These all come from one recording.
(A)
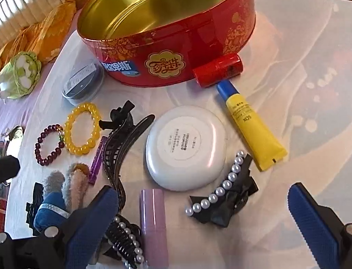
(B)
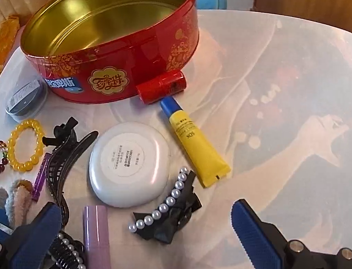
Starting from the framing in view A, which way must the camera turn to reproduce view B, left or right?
right
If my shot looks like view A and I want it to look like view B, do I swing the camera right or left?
right
